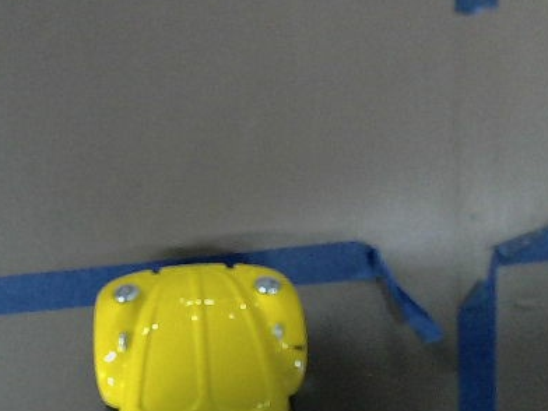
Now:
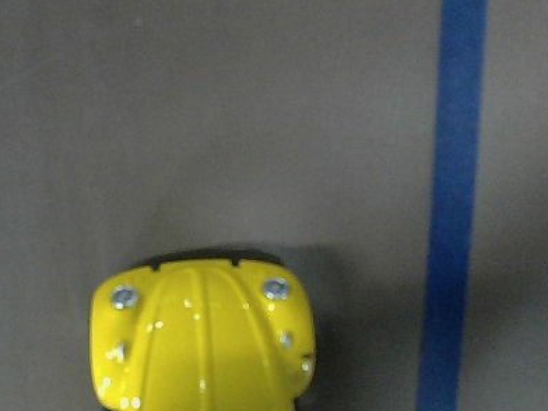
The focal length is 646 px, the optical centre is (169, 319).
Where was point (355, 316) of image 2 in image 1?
out of view
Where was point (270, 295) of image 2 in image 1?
moved
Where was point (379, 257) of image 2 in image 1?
out of view
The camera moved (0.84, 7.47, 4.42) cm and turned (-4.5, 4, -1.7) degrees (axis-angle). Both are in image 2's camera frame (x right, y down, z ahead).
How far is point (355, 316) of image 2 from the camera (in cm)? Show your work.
In image 1: out of view, so can't triangulate
Estimated depth ≈ 15.7 cm
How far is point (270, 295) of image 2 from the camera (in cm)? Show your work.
In image 1: it moved, so can't triangulate
Estimated depth ≈ 13.4 cm
